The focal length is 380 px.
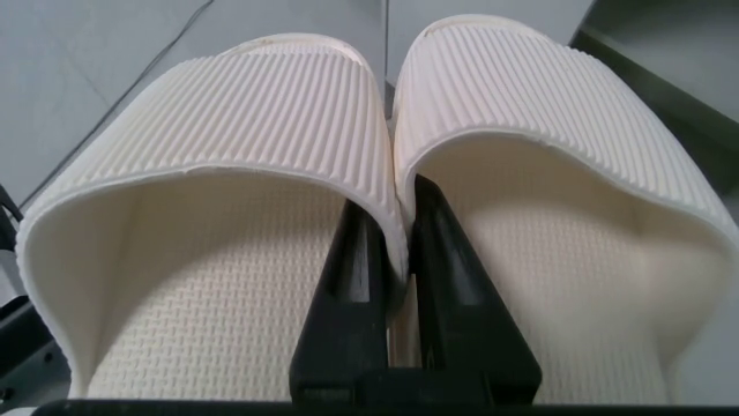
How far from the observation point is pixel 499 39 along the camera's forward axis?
152mm

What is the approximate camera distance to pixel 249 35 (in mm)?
915

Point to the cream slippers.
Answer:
(289, 138)
